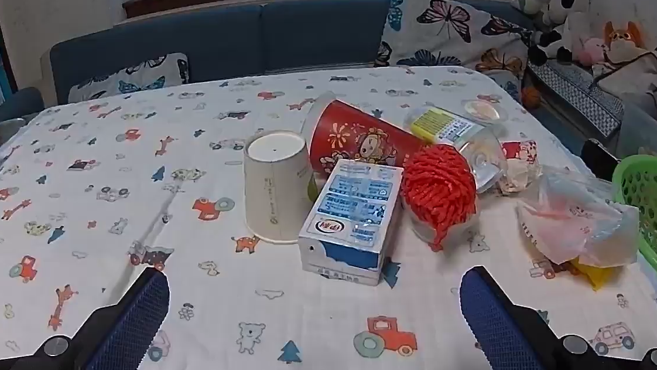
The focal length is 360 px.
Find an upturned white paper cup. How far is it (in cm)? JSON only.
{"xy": [274, 187], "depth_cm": 28.6}
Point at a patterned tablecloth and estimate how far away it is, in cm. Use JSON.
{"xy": [254, 357], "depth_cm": 22.3}
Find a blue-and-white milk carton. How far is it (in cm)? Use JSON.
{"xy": [351, 222], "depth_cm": 27.5}
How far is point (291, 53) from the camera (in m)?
1.34
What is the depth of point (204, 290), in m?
0.27
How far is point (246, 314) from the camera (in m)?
0.25
